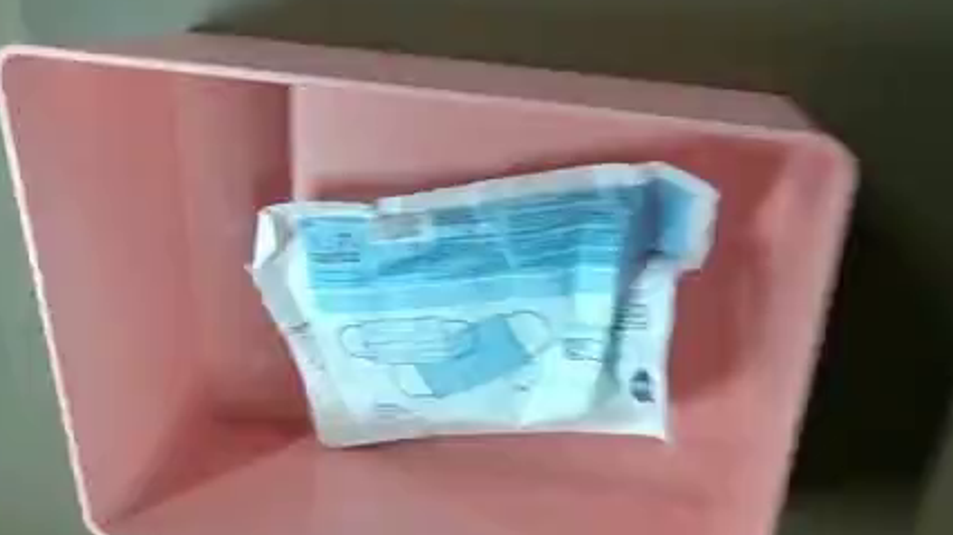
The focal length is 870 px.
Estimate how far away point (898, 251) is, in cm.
39.7
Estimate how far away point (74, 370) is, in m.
0.392
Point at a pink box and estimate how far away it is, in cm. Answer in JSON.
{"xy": [151, 146], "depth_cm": 41.7}
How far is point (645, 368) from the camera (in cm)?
40.4
